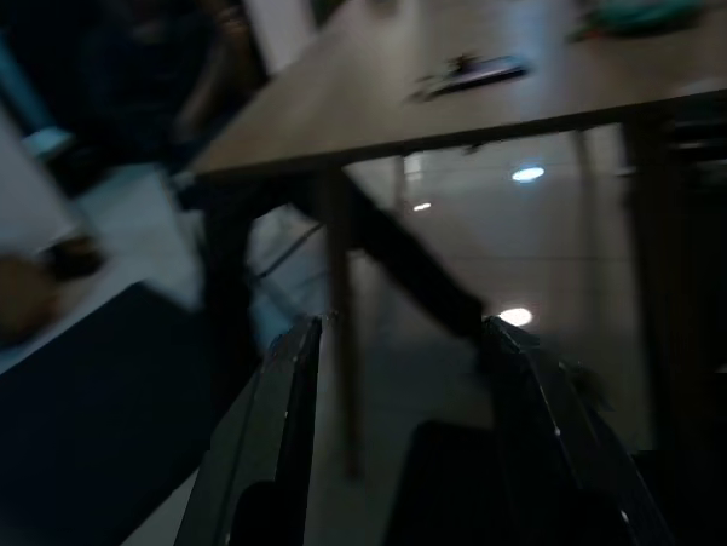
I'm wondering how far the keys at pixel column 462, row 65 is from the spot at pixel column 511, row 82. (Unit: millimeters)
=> 97 millimeters or so.
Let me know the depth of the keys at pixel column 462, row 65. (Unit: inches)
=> Close to 25.2 inches.
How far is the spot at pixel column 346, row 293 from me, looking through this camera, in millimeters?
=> Approximately 780 millimeters.
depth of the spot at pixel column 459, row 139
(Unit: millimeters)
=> I'd say 503 millimeters.
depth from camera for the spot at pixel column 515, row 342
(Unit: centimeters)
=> Looks like 9.8 centimeters.
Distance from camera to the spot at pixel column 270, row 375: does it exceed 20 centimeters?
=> nope
